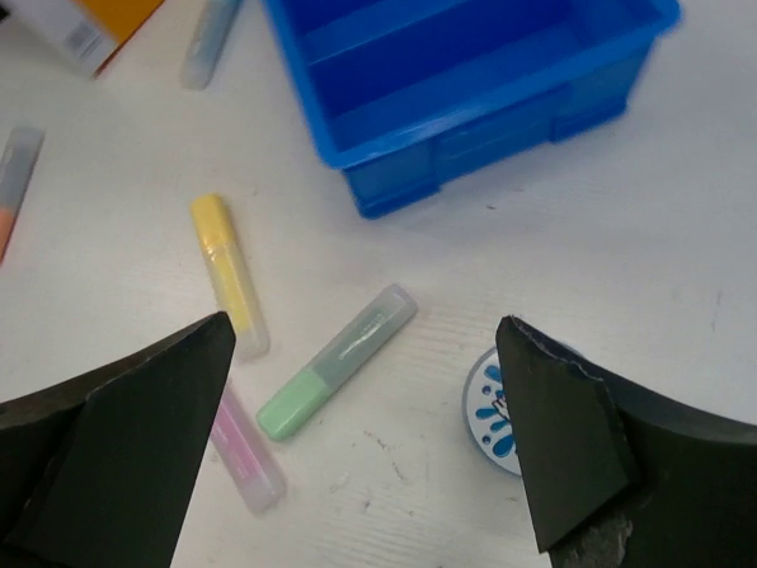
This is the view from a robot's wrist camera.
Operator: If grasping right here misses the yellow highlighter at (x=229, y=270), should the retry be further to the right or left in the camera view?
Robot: Left.
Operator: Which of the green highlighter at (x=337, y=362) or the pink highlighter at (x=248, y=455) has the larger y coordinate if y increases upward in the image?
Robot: The green highlighter.
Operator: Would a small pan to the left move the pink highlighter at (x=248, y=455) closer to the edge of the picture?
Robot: No.
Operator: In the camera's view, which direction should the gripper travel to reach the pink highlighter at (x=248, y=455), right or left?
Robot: Left.
